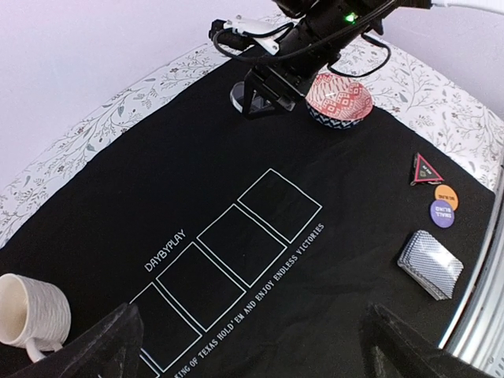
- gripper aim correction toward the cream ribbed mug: 25 cm to the left, 15 cm down
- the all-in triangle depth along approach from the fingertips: 28 cm
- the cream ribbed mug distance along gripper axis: 7 cm
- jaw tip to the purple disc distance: 39 cm
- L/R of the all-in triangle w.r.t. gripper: Right
